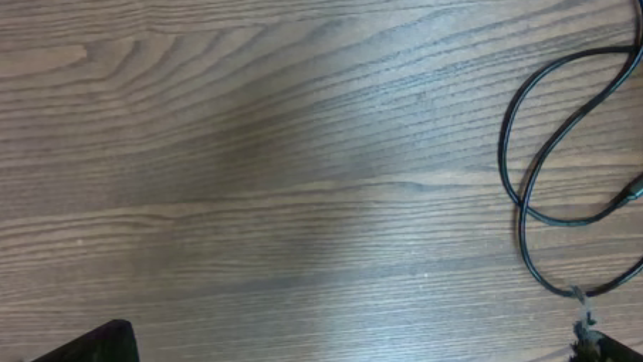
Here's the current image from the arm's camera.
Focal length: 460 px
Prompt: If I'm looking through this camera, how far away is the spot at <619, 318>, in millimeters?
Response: It's about 367 millimeters away.

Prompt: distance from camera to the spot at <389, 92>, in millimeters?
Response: Looks like 346 millimeters.

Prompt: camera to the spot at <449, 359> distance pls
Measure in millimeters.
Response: Approximately 380 millimeters.

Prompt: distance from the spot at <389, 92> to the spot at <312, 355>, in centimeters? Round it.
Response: About 22 centimeters apart.

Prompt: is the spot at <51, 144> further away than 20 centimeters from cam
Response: Yes

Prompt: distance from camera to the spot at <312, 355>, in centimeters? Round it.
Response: Roughly 38 centimeters from the viewpoint.

